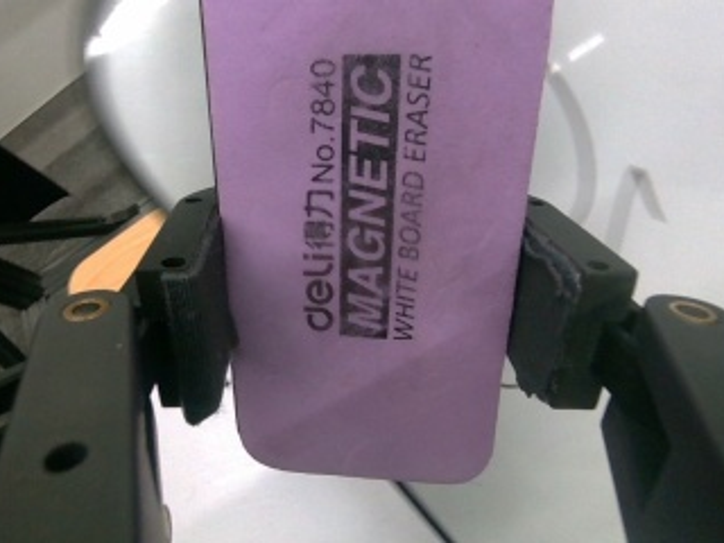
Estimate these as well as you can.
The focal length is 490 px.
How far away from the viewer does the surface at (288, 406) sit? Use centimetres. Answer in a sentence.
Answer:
Seen from the camera, the surface at (288, 406) lies at a depth of 10.7 centimetres.
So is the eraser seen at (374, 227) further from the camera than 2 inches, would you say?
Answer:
yes
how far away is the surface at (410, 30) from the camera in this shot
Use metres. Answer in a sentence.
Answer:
The surface at (410, 30) lies at roughly 0.083 metres from the camera.
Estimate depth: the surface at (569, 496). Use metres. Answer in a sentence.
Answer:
Relative to the camera, the surface at (569, 496) sits at a depth of 0.255 metres.
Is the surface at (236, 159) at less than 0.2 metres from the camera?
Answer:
yes
